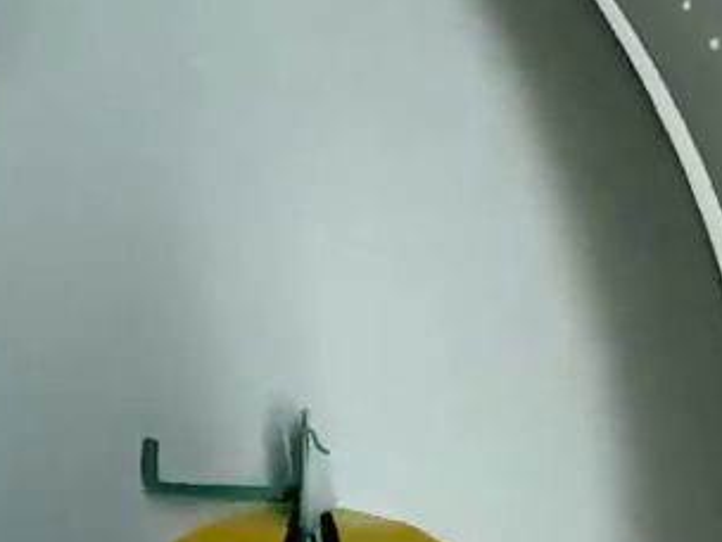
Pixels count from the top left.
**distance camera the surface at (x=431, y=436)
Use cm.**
13.4 cm

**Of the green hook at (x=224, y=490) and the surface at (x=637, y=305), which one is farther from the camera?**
The surface at (x=637, y=305)

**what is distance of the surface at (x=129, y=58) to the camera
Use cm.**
16.3 cm

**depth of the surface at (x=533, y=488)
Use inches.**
5.3 in

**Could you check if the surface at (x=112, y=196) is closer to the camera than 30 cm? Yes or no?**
Yes

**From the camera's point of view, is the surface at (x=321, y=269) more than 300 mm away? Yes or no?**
No

